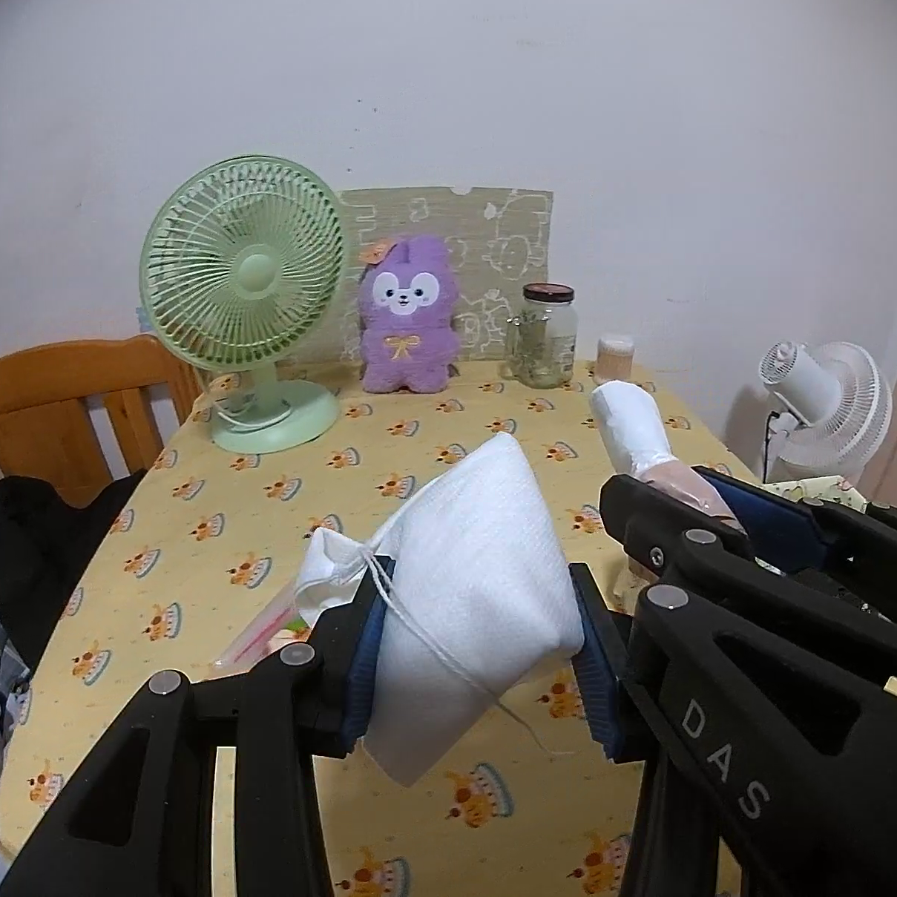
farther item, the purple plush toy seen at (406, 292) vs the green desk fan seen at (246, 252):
purple plush toy
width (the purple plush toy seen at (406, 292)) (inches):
4.9
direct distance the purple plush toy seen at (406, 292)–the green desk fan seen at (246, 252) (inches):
10.5
